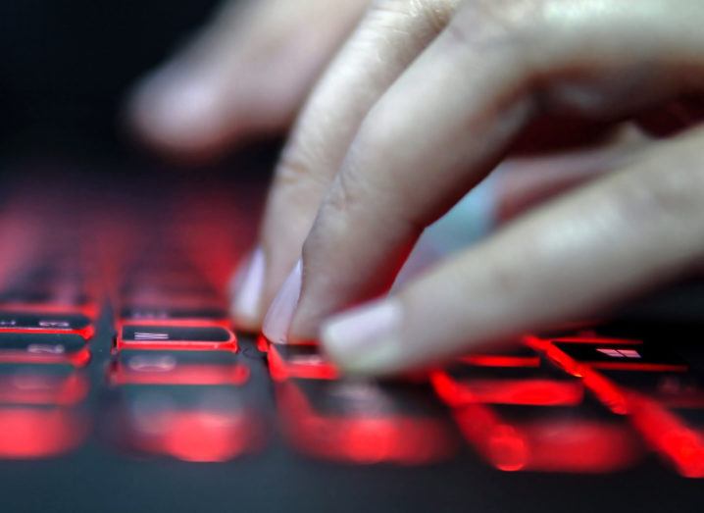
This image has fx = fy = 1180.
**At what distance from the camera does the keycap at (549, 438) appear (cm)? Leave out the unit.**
10.3

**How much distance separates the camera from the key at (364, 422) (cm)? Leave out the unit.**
10.4

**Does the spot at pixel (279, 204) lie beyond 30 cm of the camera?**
No.

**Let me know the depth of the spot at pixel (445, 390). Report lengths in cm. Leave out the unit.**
11.3

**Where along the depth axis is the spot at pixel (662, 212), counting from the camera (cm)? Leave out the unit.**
10.9

